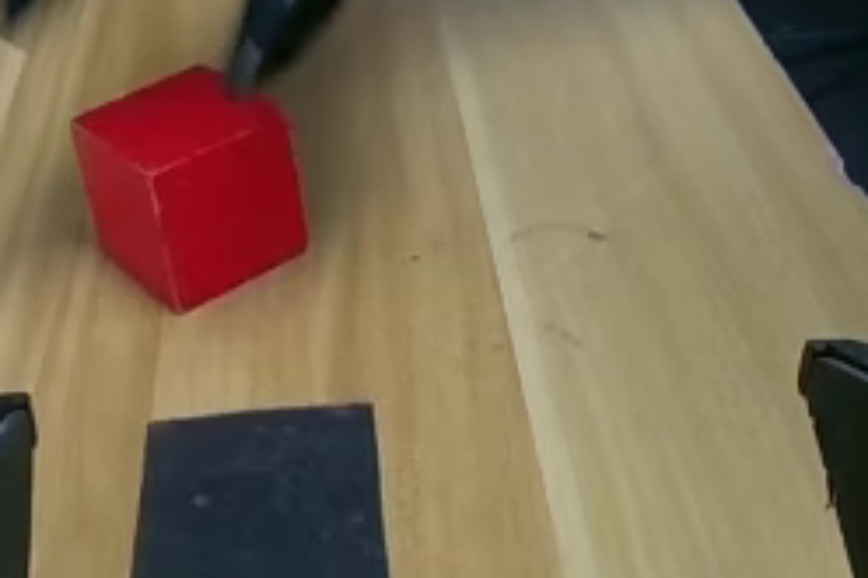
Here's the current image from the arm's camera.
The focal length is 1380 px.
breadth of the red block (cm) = 5.2
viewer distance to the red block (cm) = 31.1
